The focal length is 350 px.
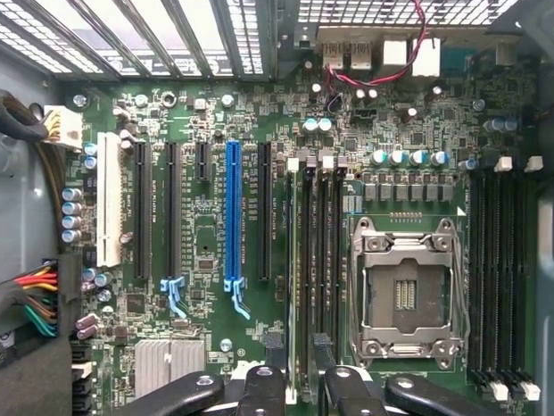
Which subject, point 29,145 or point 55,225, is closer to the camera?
point 29,145

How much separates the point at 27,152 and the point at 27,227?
46mm

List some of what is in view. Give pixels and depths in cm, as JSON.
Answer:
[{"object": "silver square processor socket", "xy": [405, 294], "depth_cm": 23.5}, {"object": "green motherboard", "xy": [262, 102], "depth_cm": 23.8}]

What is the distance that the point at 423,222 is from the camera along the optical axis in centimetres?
23.7

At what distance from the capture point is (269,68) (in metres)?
0.217

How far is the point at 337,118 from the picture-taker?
238mm

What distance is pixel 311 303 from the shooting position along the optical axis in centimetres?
23.4

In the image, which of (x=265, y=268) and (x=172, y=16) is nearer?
(x=172, y=16)

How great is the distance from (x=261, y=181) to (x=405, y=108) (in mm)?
108

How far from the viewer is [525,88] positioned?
9.39 inches

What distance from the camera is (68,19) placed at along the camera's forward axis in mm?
163

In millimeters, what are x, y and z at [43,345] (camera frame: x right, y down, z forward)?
(-129, 76, 192)

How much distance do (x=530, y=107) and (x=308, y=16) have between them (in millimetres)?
166

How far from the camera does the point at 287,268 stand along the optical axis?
235mm

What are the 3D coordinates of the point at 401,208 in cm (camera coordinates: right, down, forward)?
(8.5, 0.0, 23.7)

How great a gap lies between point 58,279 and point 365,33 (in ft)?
0.779

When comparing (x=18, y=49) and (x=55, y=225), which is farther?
(x=55, y=225)

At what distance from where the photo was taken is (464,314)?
0.233 m
